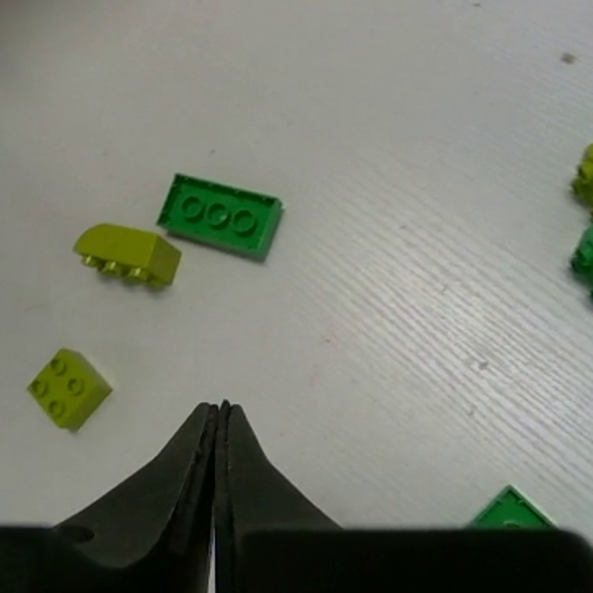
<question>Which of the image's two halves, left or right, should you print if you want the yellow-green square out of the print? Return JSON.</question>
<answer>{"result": "right"}</answer>
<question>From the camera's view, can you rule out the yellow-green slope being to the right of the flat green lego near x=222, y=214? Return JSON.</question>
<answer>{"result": "yes"}</answer>
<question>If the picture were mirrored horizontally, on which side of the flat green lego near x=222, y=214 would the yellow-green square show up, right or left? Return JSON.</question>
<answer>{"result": "right"}</answer>
